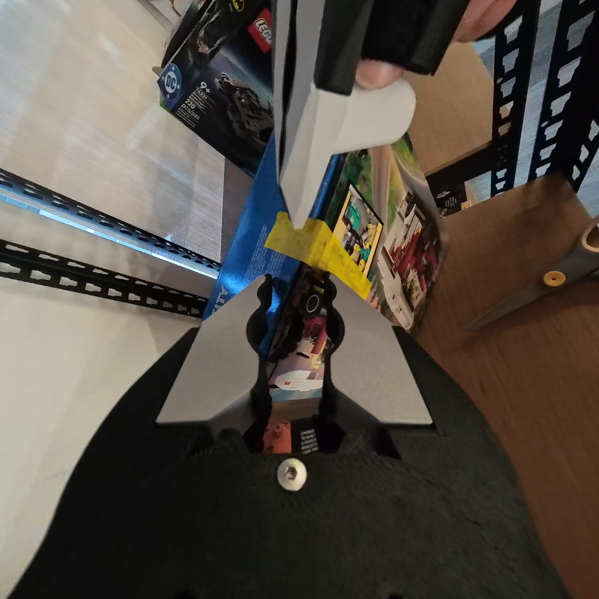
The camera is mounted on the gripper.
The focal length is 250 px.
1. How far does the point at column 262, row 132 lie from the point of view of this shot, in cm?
40.8 cm.
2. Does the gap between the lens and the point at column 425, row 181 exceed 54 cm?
No.
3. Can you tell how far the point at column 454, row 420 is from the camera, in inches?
2.5 in.
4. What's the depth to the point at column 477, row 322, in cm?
29.8 cm.
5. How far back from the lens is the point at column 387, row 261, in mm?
210 mm.
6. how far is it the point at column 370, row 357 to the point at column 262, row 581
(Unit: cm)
5.7 cm.
